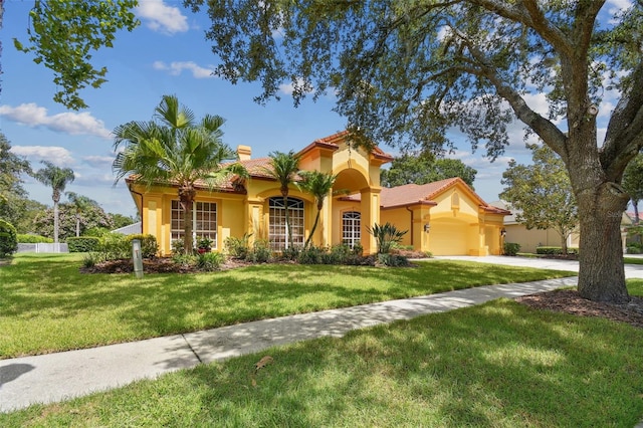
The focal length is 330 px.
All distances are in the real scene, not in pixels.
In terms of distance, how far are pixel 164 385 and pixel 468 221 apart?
981 inches

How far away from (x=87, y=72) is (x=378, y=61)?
7.10 metres

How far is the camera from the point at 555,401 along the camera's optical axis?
298cm

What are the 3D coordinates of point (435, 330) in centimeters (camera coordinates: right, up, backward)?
(174, -177, -499)

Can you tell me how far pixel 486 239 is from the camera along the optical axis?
26.2m

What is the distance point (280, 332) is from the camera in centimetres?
509

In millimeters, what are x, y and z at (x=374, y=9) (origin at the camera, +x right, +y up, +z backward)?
(1331, 5159, -8266)

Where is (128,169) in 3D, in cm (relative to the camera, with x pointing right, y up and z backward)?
(-671, 155, -1137)

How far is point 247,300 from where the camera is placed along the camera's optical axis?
272 inches

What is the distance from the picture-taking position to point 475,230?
24734 millimetres

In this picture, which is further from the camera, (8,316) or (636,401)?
(8,316)

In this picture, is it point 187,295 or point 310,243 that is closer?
point 187,295

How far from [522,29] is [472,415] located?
9637mm

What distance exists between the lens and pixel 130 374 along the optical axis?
11.9ft

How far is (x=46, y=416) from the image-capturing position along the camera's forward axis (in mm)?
2752

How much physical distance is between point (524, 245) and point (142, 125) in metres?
34.1

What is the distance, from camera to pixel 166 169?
39.4 feet

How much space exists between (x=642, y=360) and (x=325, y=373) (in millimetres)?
3852

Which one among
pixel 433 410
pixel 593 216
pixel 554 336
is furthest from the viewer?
pixel 593 216

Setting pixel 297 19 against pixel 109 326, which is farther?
pixel 297 19

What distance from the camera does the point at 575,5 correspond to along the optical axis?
26.4 feet

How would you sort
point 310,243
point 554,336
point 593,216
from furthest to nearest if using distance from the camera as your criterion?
point 310,243
point 593,216
point 554,336

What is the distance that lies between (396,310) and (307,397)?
391 centimetres
